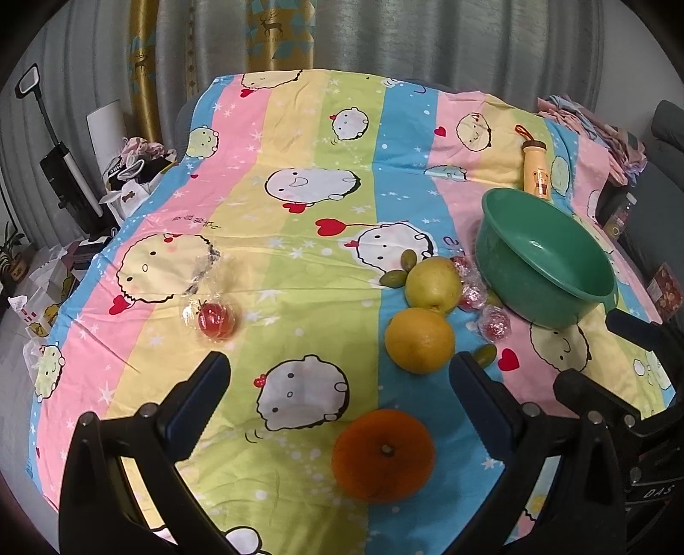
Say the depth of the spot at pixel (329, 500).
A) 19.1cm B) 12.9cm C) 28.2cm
B)
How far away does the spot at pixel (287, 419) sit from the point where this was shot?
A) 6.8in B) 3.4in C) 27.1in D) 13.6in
A)
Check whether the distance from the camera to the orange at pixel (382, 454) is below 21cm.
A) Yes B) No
A)
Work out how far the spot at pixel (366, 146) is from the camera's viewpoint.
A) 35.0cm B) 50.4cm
B)
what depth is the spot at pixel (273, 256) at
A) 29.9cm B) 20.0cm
A)
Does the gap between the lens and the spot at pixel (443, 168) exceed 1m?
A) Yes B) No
B)
